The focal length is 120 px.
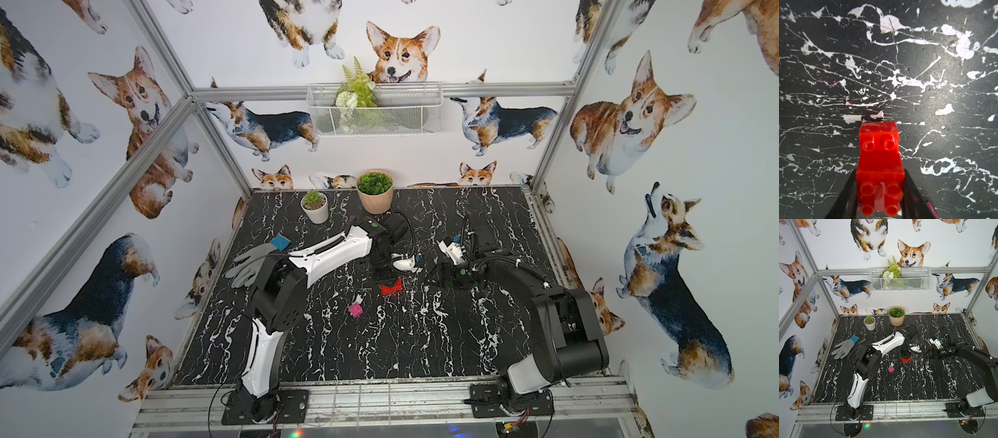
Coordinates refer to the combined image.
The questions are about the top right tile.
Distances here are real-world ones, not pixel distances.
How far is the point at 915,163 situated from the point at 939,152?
3.1 cm

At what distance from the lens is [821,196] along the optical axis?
0.157 m

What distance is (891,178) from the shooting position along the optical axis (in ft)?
0.246

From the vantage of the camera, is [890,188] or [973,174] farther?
[973,174]

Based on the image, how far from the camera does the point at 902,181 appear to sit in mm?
77

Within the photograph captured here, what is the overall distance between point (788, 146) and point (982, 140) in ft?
0.731

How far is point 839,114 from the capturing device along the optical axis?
0.126 meters

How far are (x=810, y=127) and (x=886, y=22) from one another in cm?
12.4

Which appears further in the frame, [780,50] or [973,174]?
[973,174]

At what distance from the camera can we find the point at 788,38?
102 mm

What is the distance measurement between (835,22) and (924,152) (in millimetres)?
154

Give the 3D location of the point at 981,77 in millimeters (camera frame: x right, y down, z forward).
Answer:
(91, -30, 127)

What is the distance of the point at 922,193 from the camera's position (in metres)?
0.168

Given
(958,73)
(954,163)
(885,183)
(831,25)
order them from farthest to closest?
1. (954,163)
2. (958,73)
3. (831,25)
4. (885,183)

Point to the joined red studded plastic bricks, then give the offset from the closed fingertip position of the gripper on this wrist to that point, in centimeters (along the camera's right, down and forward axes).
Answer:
(880, 163), offset (0.1, -1.6, -1.6)

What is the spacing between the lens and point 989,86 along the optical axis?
0.430ft

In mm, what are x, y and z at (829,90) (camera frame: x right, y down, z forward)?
(-59, -18, 118)

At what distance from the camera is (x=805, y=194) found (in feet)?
0.505
